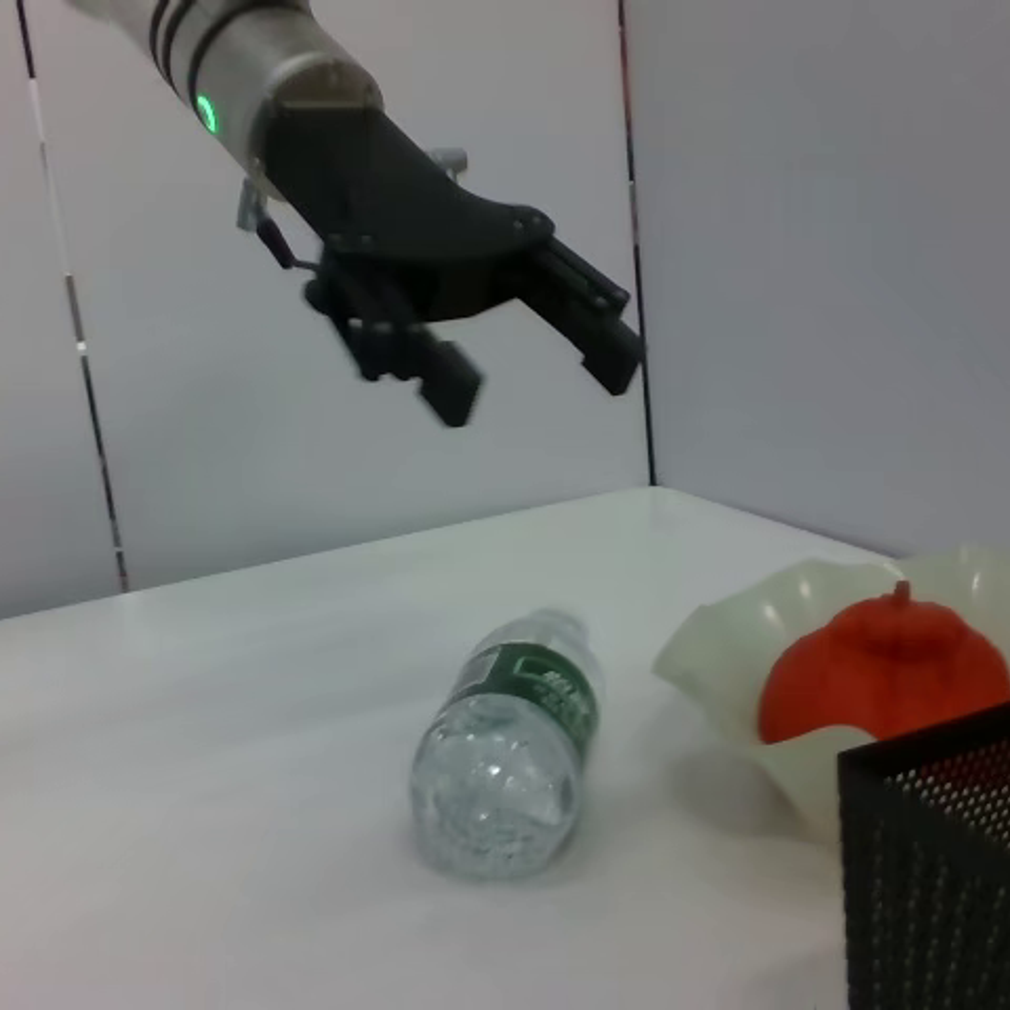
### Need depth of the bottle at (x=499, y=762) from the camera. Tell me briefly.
The bottle at (x=499, y=762) sits 0.436 m from the camera.

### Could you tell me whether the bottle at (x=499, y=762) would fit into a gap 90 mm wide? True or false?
True

